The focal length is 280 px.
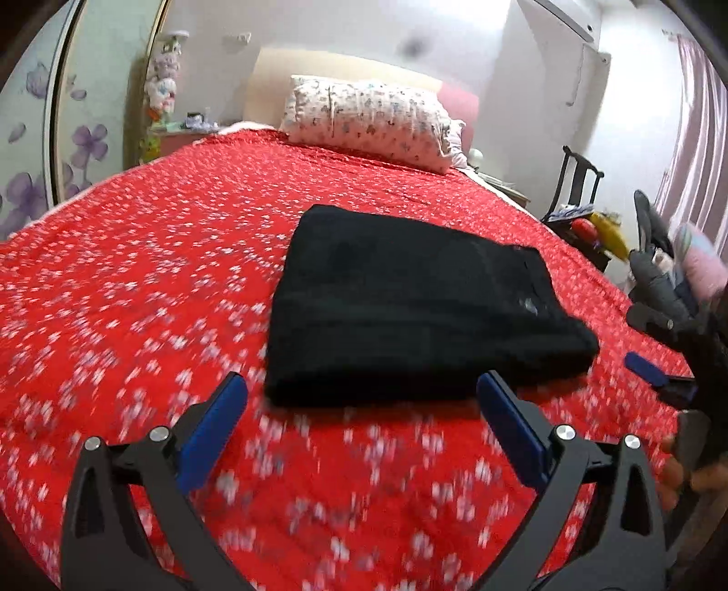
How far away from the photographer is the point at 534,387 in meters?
0.193

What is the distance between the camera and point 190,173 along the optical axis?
1.611ft

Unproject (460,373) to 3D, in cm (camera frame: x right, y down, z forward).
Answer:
(5.7, 4.3, 15.4)

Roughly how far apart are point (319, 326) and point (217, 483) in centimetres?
10.1

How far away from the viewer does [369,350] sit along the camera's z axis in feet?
0.482

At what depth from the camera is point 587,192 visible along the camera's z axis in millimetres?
1481

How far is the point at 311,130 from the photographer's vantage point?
37.83 inches

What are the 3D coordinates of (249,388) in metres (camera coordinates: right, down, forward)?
(-0.064, 0.050, 0.141)

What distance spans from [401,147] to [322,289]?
3.438ft

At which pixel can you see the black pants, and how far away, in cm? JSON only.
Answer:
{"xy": [409, 300], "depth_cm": 19.8}

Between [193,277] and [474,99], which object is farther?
[474,99]

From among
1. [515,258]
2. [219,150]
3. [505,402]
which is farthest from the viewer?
[219,150]

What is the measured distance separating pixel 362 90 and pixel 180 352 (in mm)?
1226

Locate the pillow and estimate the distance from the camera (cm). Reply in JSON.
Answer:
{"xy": [368, 121], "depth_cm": 95.1}

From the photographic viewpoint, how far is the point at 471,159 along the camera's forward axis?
1696mm

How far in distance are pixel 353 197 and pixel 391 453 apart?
1.662ft

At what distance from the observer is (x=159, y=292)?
196 millimetres

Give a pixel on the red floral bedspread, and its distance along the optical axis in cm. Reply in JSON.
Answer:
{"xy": [136, 272], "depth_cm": 20.7}

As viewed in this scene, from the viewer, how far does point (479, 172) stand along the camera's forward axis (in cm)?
176.1

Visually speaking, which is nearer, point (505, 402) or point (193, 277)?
point (505, 402)
